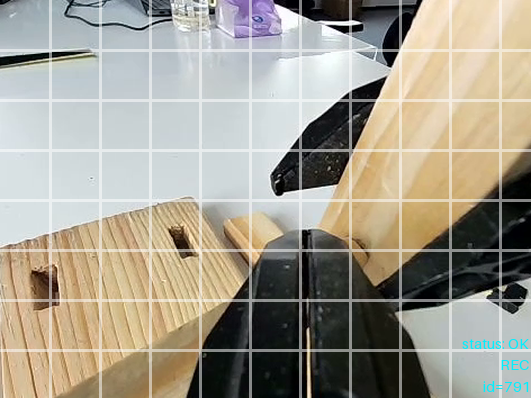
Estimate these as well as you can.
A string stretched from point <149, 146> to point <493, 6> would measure 14 inches.
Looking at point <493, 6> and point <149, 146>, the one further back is point <149, 146>.
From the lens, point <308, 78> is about 21 inches away.
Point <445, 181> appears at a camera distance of 3 inches.
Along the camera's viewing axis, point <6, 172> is 13 inches out.
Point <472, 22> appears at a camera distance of 3 inches.
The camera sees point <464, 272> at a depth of 3 inches.
